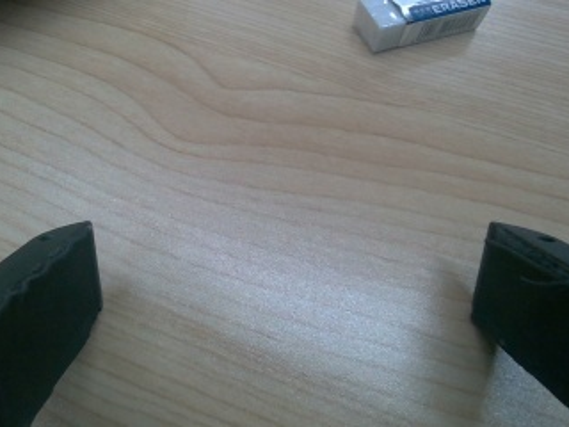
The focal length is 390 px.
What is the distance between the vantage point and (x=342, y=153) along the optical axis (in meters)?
0.119

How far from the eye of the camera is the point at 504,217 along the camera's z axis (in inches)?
4.45

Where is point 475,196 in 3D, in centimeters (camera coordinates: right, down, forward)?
(5.5, -0.5, 11.5)

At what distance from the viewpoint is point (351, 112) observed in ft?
0.414

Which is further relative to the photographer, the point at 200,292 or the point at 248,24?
the point at 248,24

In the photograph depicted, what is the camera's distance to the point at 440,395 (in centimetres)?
9.1

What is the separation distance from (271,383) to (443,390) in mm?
40

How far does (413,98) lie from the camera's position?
13.1 centimetres

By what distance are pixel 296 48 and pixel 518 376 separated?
0.117 meters

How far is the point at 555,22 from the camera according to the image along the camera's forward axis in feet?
0.501

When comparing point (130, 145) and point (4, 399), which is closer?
point (4, 399)

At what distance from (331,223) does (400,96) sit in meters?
0.053

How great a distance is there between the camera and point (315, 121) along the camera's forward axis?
0.124 m

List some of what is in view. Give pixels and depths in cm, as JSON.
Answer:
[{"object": "eraser", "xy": [420, 20], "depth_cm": 13.3}]

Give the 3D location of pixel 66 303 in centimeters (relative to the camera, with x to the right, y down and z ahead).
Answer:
(-3.9, 1.6, 6.5)

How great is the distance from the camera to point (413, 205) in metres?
0.113

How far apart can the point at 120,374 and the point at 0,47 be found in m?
0.125
